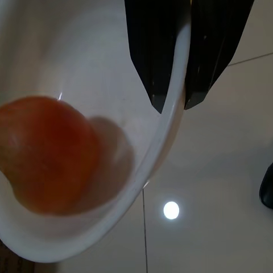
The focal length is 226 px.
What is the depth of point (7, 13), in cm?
15.0
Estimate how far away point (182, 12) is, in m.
0.063
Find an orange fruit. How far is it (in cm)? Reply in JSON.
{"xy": [39, 153], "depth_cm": 11.0}
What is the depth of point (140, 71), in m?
0.074
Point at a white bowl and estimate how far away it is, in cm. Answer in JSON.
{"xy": [141, 181], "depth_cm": 7.2}
